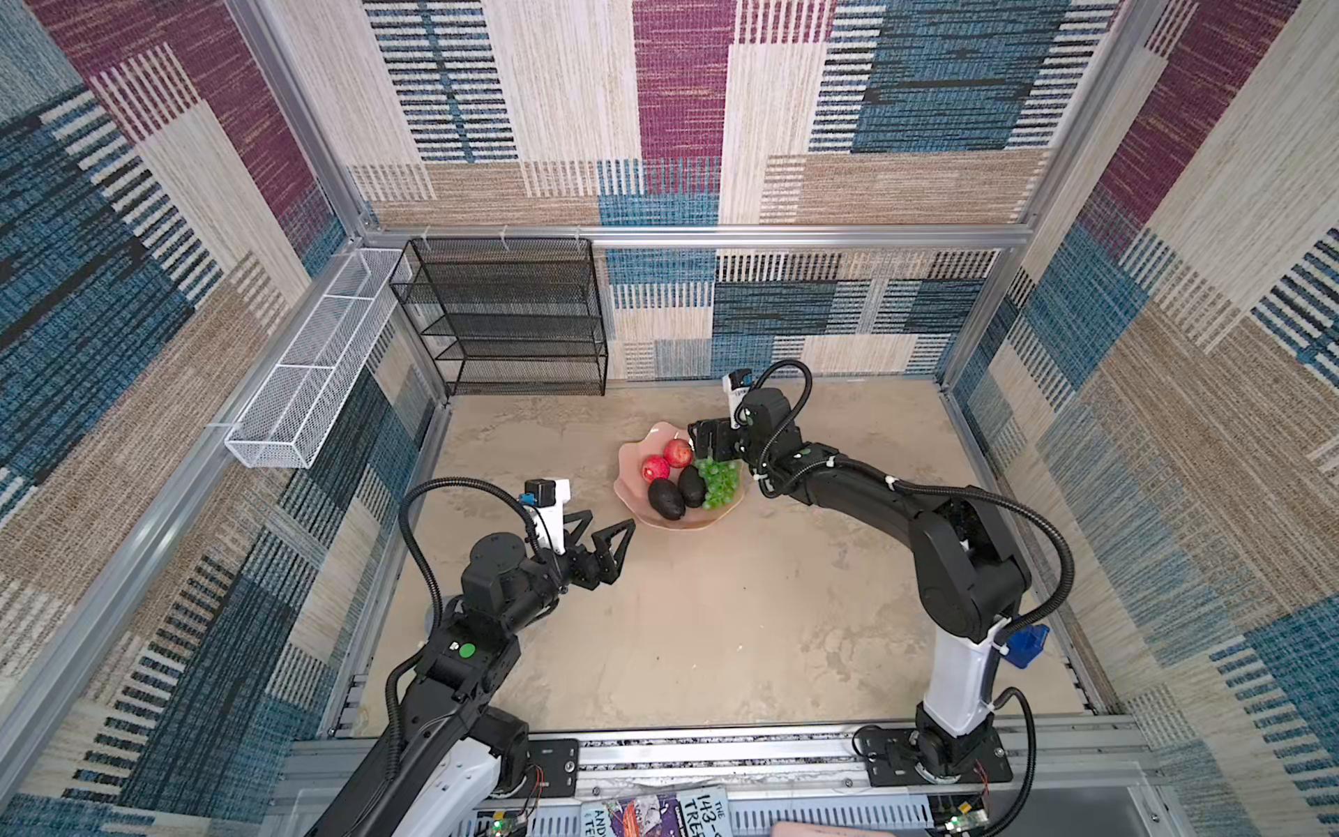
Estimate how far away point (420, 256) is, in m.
0.963
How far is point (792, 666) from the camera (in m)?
0.844
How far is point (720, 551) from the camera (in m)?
0.959
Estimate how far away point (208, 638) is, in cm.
64.4
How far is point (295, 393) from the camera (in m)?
0.749
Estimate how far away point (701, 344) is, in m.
1.200
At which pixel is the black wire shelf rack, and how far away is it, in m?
(490, 317), 1.124 m
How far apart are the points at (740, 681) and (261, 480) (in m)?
0.752
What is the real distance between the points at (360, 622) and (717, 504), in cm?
67.2
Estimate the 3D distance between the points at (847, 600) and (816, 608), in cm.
5.6
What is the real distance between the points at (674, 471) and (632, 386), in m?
0.297
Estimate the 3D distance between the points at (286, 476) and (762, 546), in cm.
77.0
